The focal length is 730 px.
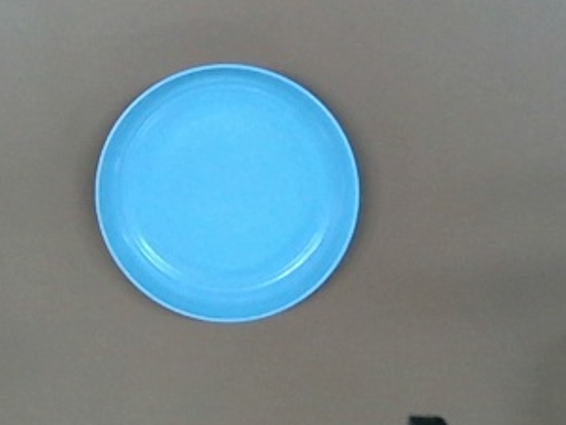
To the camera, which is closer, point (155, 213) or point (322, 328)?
point (155, 213)

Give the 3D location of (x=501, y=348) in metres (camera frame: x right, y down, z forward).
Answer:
(0.176, 0.110, 0.606)

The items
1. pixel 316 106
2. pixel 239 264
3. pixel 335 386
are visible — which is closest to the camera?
pixel 316 106

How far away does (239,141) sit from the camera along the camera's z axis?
550 mm

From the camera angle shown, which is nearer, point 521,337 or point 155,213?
point 155,213

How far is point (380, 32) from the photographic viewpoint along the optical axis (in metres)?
0.545

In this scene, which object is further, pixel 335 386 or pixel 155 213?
pixel 335 386

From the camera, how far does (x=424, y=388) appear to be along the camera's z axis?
0.611 meters

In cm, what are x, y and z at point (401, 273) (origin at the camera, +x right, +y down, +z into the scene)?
(9.3, 4.8, 58.9)

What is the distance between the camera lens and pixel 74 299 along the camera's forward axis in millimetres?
582

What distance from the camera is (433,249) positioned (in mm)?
585

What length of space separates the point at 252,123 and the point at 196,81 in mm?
53

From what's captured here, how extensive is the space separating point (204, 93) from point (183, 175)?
0.065 meters

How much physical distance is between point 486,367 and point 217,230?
248 mm

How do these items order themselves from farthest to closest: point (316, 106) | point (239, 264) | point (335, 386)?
point (335, 386) → point (239, 264) → point (316, 106)

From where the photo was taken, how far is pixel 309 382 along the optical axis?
0.606 meters

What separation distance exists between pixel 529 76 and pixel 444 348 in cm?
22.6

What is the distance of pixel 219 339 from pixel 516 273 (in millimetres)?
243

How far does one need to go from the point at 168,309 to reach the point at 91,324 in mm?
64

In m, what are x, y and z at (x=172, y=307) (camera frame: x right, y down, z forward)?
(-0.086, 0.073, 0.566)

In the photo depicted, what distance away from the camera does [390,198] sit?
1.883ft

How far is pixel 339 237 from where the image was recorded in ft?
1.840

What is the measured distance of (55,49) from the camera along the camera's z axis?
53.7 centimetres
